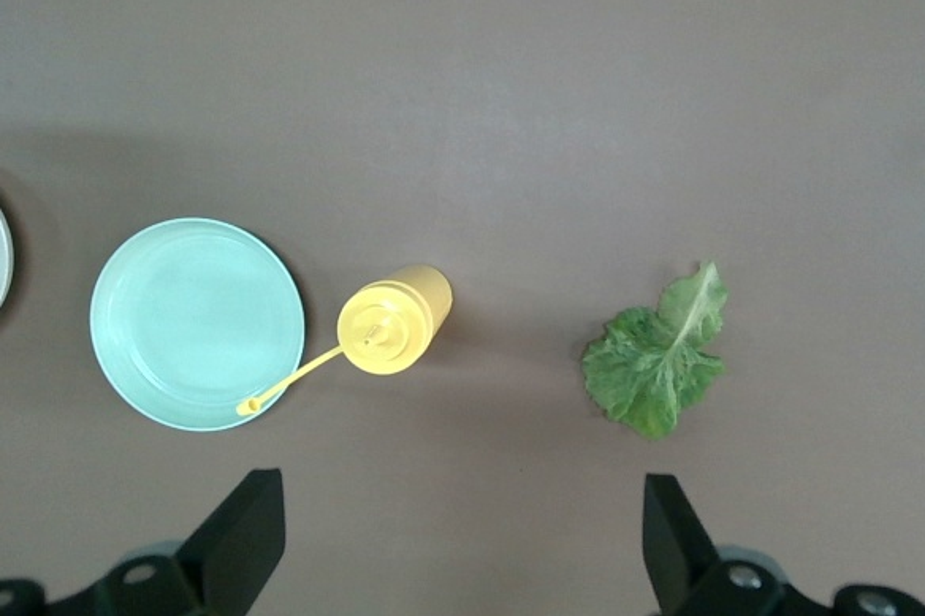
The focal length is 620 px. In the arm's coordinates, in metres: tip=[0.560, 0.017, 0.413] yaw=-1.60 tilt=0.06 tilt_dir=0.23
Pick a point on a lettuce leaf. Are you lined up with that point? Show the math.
Lettuce leaf: pixel (650, 372)
Going straight down, the gripper lands at: (502, 303)
Offset right in the picture ≈ 0.137 m
Offset up in the picture ≈ -0.064 m
Picture right, in the arm's axes = (cos(yaw), sin(yaw)) = (cos(-1.60), sin(-1.60)) = (-0.029, -1.000)
Picture up, in the arm's axes = (-sin(yaw), cos(yaw)) = (1.000, -0.029)
Move = offset right × picture right + offset up × picture up = 0.137 × (-0.029, -1.000) + (-0.064) × (1.000, -0.029) = (-0.068, -0.135) m
Goal = tip + move = (0.560, 0.017) + (-0.068, -0.135) = (0.492, -0.118) m
Length of the move = √((-0.068)² + (-0.135)²) = 0.151 m
Lined up (within 0.02 m)? 0.151 ≥ 0.02, so no
